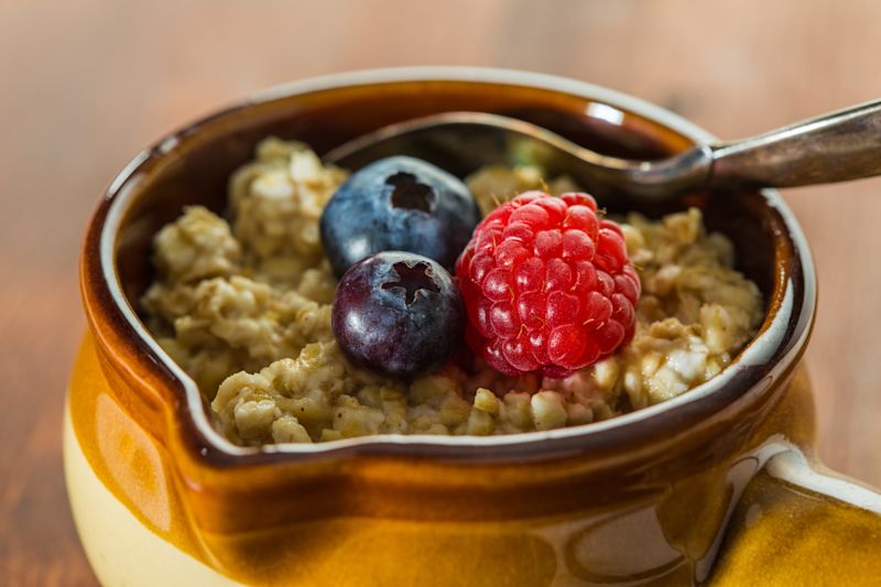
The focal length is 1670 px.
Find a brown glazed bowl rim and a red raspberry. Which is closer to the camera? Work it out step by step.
Brown glazed bowl rim: at (504, 447), depth: about 17.5 cm
Red raspberry: at (546, 286), depth: about 19.8 cm
Comparison: 17.5 < 19.8
Closer: brown glazed bowl rim
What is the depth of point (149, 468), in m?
0.192
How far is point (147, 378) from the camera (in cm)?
18.7
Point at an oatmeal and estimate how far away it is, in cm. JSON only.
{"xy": [310, 381], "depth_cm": 19.9}
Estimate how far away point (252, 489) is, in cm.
17.5
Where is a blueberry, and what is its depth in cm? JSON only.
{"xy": [399, 214], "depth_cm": 21.5}
